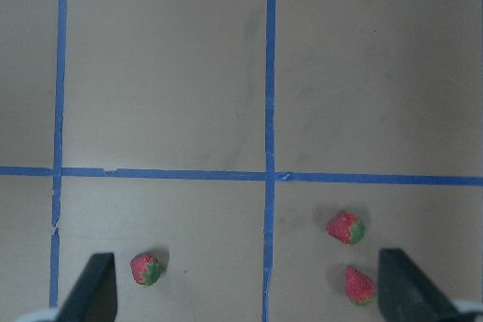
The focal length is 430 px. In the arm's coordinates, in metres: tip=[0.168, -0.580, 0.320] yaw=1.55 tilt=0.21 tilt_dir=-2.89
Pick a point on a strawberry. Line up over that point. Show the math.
Strawberry: at (345, 227)
Spot straight below the gripper: (243, 185)
Error right in the picture ≈ 0.105 m
Error up in the picture ≈ -0.043 m
Picture right, in the arm's axes = (cos(yaw), sin(yaw)) = (cos(1.55), sin(1.55)) = (0.021, 1.000)
Picture up, in the arm's axes = (-sin(yaw), cos(yaw)) = (-1.000, 0.021)
Move = error right * picture right + error up * picture up = 0.105 * (0.021, 1.000) + (-0.043) * (-1.000, 0.021) = (0.045, 0.104) m
Goal = tip + move = (0.168, -0.580) + (0.045, 0.104) = (0.213, -0.476) m
Length of the move = sqrt(0.045^2 + 0.104^2) = 0.113 m
Lined up before the move (within 0.02 m)? 0.113 >= 0.02, so no
